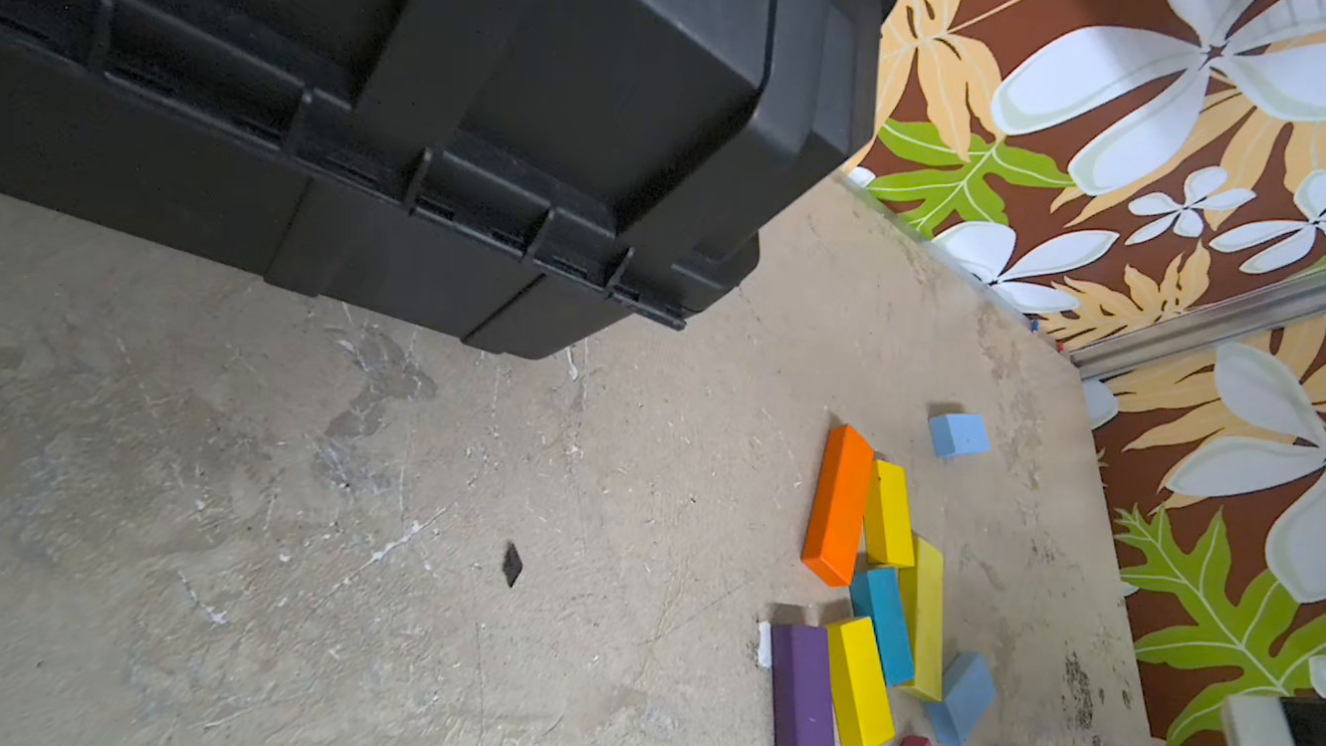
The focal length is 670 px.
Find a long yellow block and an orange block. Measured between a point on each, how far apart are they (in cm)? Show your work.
Long yellow block: at (918, 579), depth ≈ 42.3 cm
Orange block: at (845, 483), depth ≈ 39.7 cm
Gap in the image plane ≈ 7.9 cm
Depth gap = 42.3 − 39.7 = 2.6 cm
Total distance = √(gap in the image plane² + depth gap²) = √(7.9² + 2.6²) = 8.3 cm
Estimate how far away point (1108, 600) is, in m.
0.66
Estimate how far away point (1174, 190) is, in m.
0.58
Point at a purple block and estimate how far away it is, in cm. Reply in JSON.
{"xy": [798, 644], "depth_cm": 33.6}
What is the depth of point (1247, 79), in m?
0.48
